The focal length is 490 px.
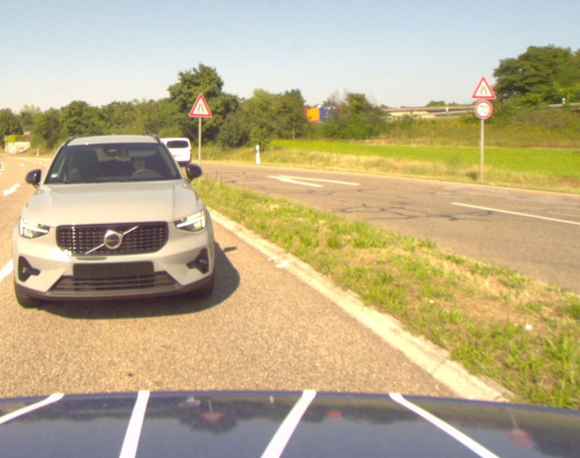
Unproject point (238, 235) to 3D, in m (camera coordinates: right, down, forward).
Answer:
(-0.91, 0.12, 8.21)

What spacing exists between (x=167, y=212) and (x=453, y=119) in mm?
65960

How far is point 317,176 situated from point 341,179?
6.31 ft

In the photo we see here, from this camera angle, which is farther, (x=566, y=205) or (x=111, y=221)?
(x=566, y=205)

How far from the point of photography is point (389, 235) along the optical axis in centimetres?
900

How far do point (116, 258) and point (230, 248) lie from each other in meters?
3.95

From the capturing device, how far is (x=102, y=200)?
457cm

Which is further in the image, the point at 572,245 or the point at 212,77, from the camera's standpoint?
the point at 212,77

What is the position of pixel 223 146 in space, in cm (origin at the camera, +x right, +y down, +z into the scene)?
(-600, -718, 4307)

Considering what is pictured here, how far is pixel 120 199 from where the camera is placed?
15.3 feet

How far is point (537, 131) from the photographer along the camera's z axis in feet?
181

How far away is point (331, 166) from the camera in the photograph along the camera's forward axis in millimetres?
27903

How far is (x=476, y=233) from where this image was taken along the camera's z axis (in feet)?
31.0

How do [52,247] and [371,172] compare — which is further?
[371,172]

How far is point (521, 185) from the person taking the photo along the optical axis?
18.4 m

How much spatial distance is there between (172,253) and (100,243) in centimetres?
59

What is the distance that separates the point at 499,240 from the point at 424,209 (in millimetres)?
3395

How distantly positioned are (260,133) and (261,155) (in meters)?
1.80

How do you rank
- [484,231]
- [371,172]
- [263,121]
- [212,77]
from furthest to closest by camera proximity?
[212,77] > [263,121] > [371,172] > [484,231]

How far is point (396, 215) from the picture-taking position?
1094 centimetres

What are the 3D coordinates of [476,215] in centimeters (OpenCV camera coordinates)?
(338, -37, 1114)

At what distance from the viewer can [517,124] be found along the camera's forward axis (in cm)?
5855

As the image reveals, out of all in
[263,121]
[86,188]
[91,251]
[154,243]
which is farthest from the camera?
[263,121]
